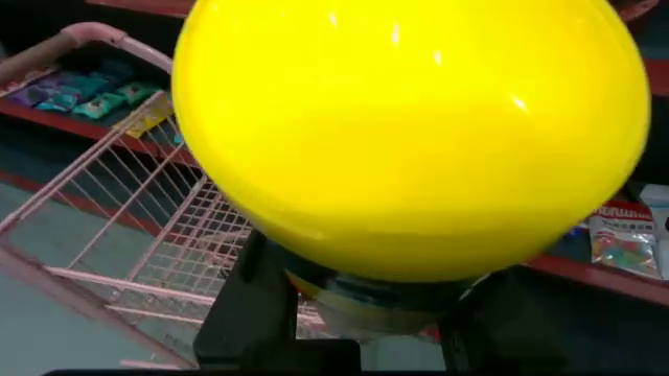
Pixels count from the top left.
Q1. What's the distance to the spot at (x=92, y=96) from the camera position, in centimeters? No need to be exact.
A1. 113

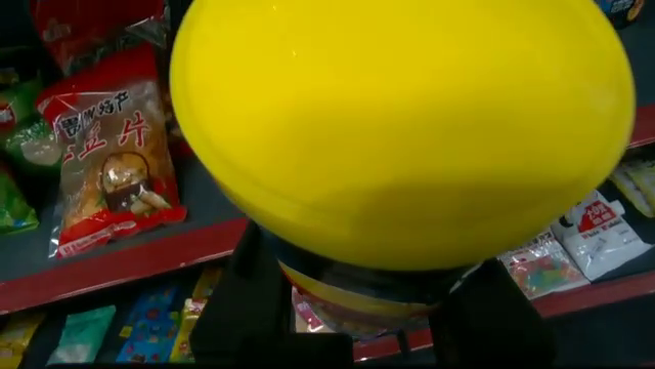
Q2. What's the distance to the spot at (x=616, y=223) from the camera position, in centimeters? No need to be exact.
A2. 65

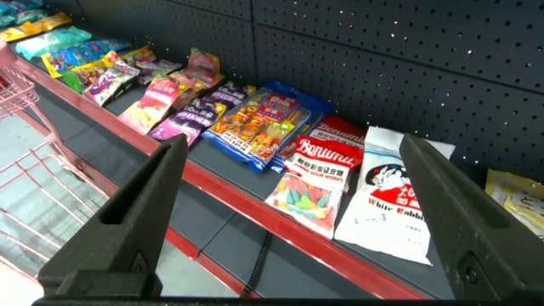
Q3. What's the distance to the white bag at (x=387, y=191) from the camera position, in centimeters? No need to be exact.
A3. 46

